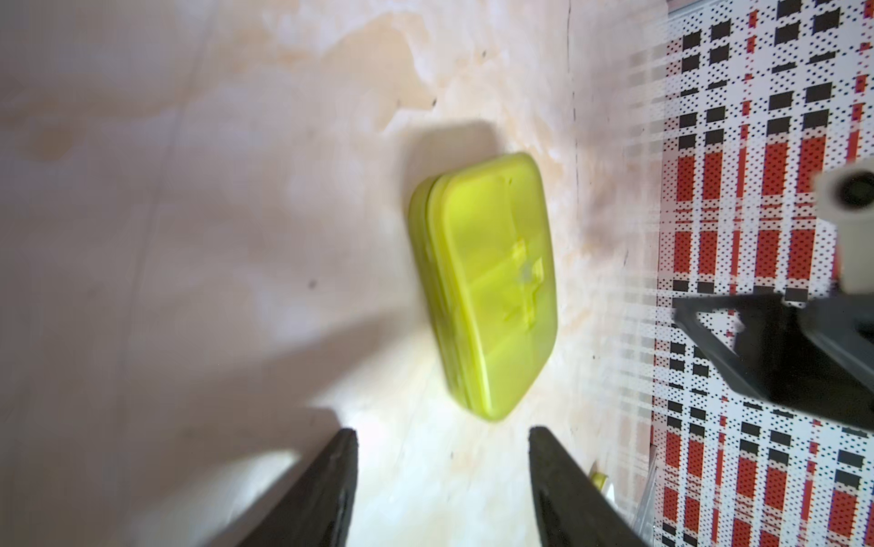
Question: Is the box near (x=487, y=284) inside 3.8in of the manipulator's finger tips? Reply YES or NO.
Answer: YES

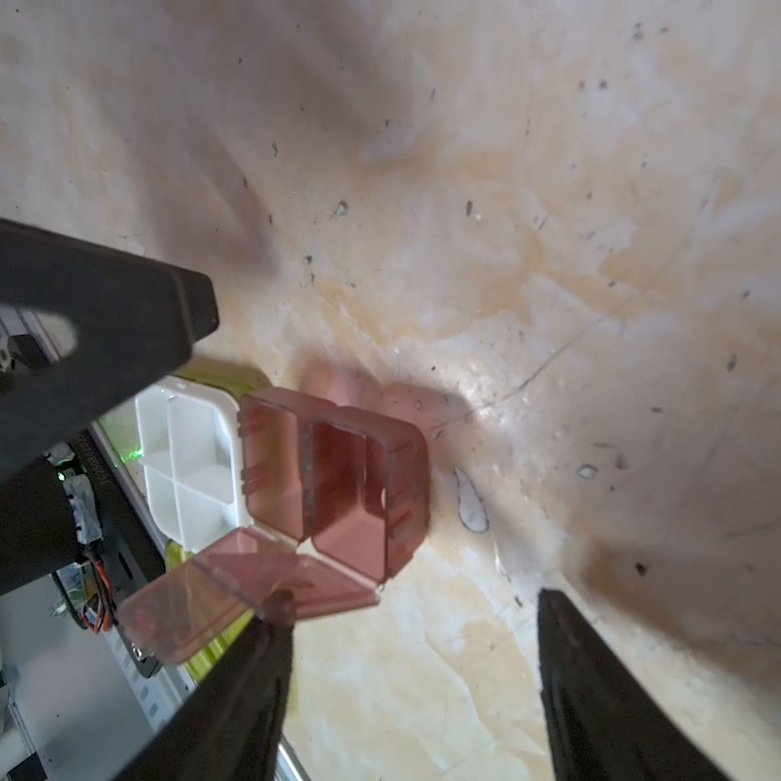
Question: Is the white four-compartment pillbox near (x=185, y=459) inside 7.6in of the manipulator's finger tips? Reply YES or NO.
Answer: YES

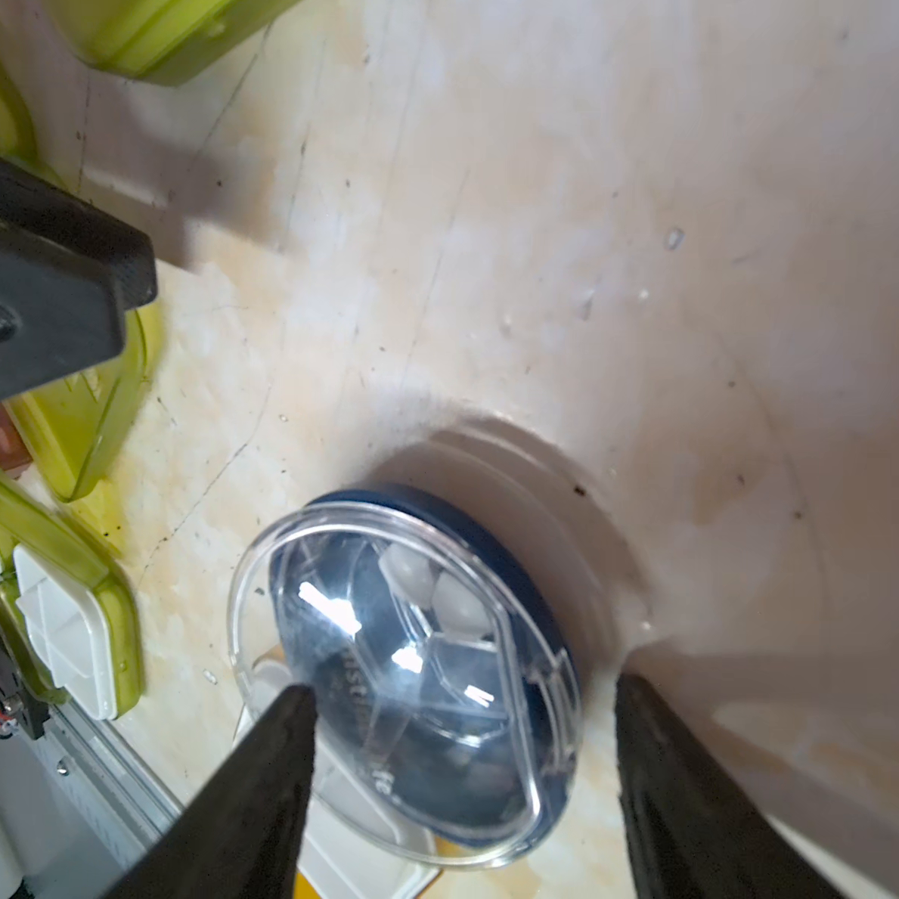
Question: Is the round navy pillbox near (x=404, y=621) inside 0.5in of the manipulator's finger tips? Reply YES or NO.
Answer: NO

